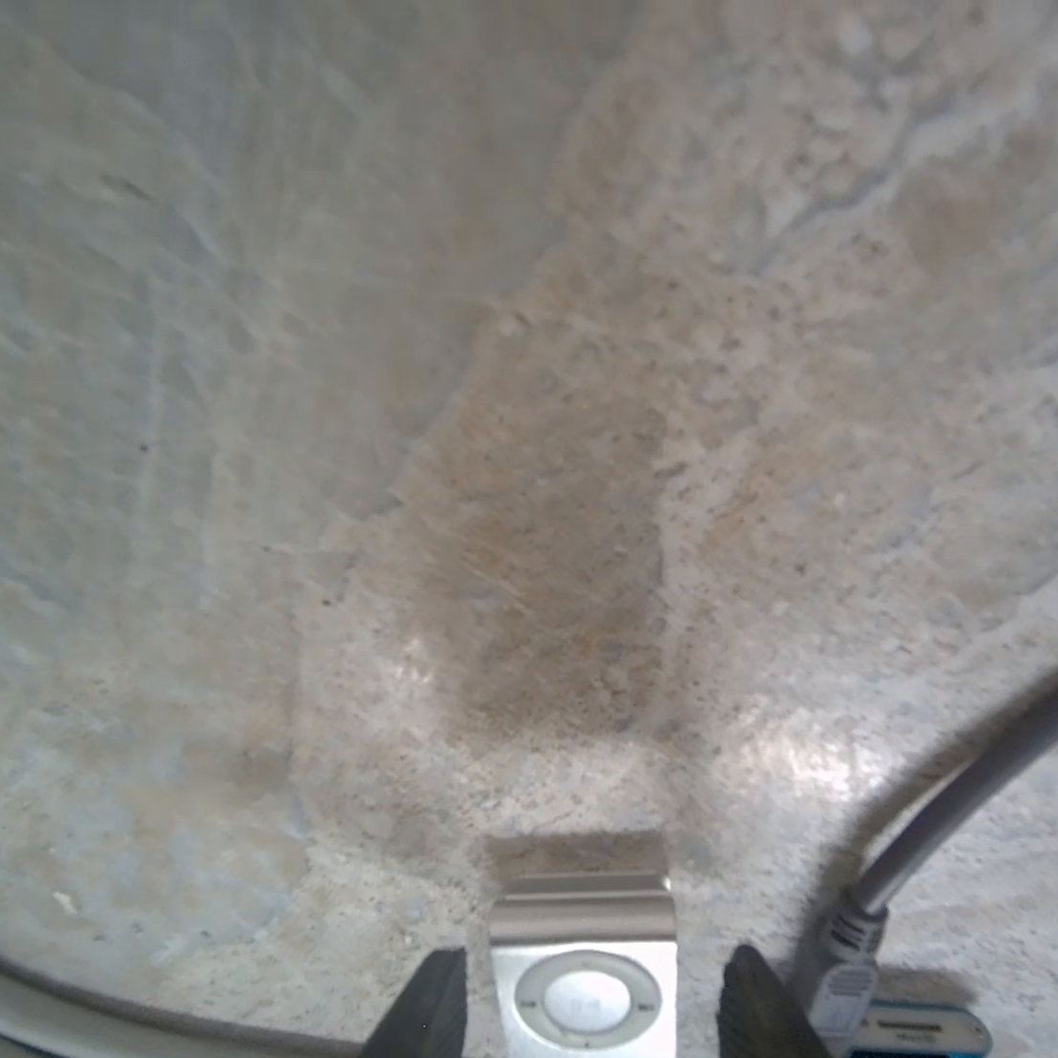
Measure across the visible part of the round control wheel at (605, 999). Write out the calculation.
Actual size ≈ 2.3 cm
Endpoints: (515, 999), (659, 999)
Size in the image = 659 - 515 = 144 px
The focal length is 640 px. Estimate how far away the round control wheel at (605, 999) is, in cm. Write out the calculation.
Distance = focal length * actual size / size in the image = 640 * 2.3 / 144 = 10.2 cm
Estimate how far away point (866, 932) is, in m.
0.100
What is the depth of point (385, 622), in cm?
8.4
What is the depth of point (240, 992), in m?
0.116
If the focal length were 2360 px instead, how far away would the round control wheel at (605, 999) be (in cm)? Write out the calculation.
Distance = focal length * actual size / size in the image = 2360 * 2.3 / 144 = 37.7 cm
